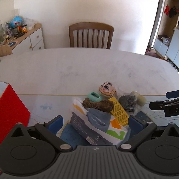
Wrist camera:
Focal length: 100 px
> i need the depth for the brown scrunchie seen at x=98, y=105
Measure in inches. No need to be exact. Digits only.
7
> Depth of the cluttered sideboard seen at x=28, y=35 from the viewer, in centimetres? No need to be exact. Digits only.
67
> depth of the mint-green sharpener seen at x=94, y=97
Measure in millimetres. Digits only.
251
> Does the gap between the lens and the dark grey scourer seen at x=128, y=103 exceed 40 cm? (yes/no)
no
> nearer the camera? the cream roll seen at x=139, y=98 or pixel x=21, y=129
pixel x=21, y=129
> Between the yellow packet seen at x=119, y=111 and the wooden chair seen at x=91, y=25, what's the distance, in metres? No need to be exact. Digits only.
0.96
